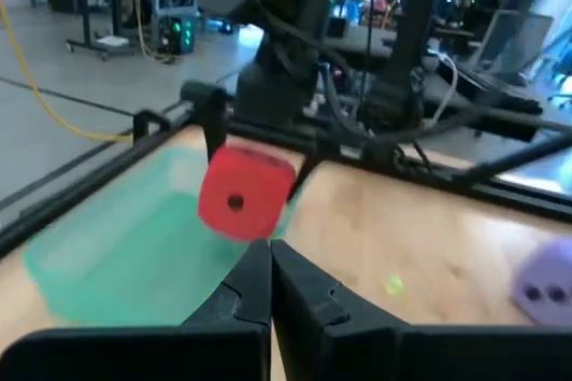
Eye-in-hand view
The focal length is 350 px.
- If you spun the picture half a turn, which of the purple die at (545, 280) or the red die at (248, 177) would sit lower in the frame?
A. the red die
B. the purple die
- A.
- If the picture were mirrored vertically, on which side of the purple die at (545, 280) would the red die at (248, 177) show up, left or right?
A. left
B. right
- A.
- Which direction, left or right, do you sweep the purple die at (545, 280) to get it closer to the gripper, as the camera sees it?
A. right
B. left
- B.
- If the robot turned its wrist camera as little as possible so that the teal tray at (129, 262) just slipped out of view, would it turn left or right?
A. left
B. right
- B.
